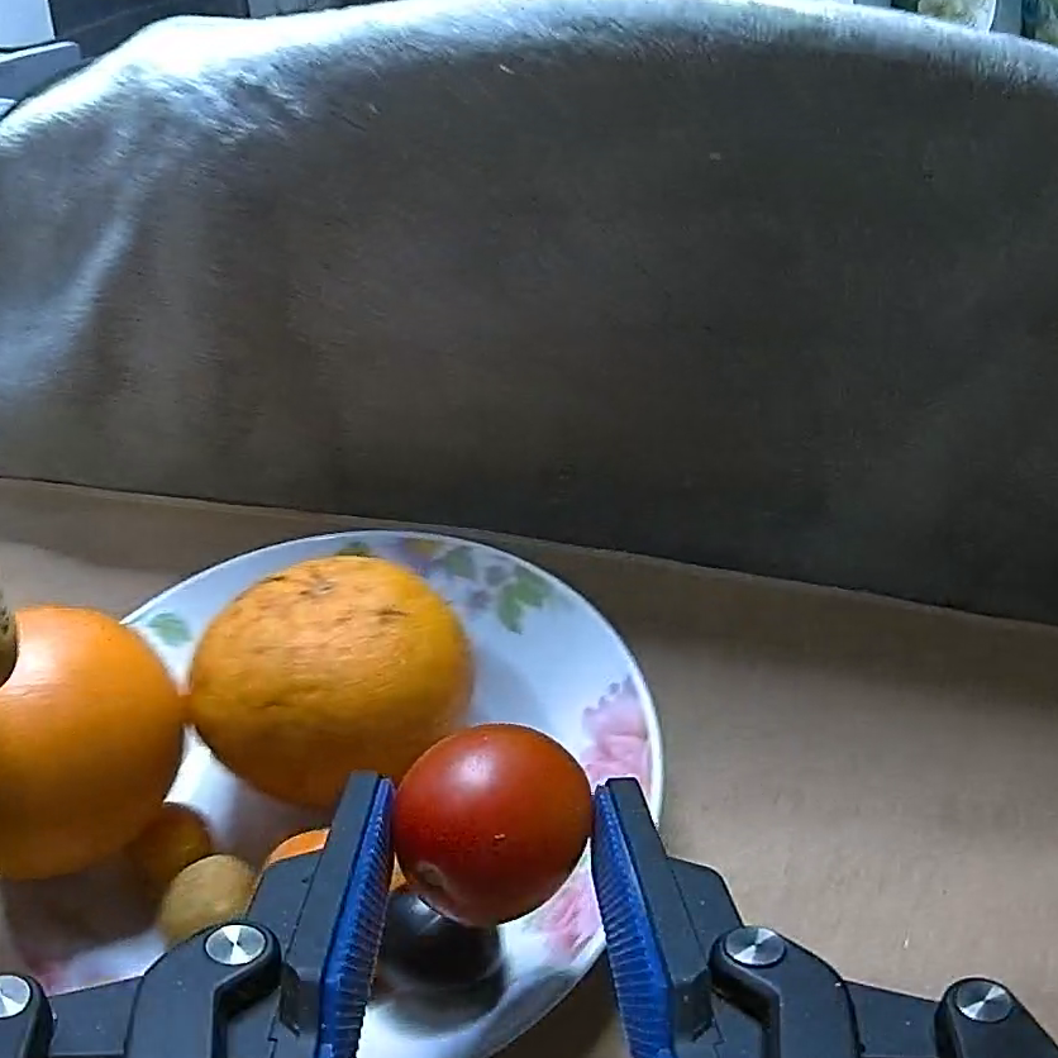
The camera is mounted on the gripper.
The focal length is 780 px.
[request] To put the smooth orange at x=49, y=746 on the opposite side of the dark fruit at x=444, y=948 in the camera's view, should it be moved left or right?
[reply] right
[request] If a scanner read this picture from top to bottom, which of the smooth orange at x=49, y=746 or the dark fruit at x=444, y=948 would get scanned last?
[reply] the dark fruit
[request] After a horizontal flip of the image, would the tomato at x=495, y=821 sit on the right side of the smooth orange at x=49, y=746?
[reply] no
